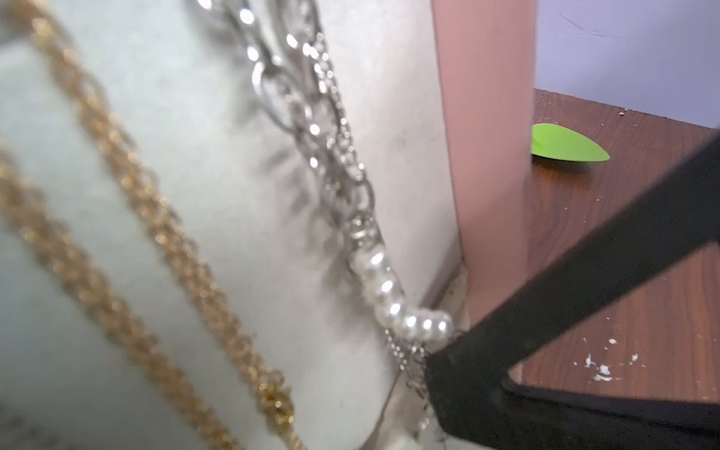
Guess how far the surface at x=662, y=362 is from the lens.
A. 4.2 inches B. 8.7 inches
B. 8.7 inches
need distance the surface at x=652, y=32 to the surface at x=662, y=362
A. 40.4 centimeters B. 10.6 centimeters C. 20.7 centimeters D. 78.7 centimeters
A. 40.4 centimeters
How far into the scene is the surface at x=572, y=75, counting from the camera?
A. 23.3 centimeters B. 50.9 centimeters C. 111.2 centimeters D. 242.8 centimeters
B. 50.9 centimeters
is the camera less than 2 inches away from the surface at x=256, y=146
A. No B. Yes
A. No
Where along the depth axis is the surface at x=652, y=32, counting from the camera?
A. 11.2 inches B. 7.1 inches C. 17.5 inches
C. 17.5 inches
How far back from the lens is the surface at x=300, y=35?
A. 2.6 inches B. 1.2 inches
A. 2.6 inches
